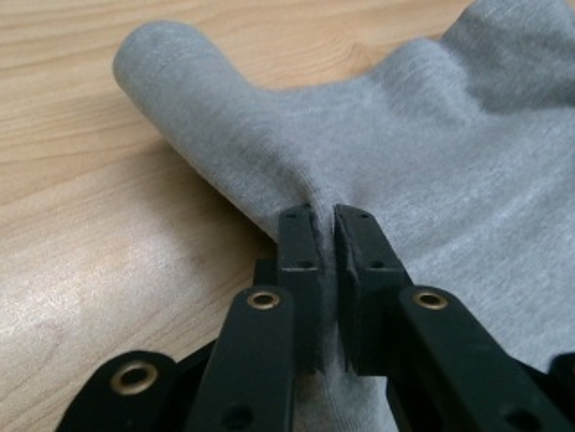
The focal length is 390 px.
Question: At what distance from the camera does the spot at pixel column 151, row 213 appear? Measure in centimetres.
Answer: Approx. 15.0 cm

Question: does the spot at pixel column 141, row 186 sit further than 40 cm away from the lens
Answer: No

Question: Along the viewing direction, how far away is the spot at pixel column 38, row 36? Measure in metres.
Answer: Approx. 0.172 m

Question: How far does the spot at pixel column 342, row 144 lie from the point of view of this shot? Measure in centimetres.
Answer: Approx. 17.9 cm

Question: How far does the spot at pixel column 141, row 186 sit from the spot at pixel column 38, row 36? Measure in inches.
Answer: Approx. 3.5 in

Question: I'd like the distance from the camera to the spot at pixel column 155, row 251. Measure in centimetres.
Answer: Approx. 14.4 cm

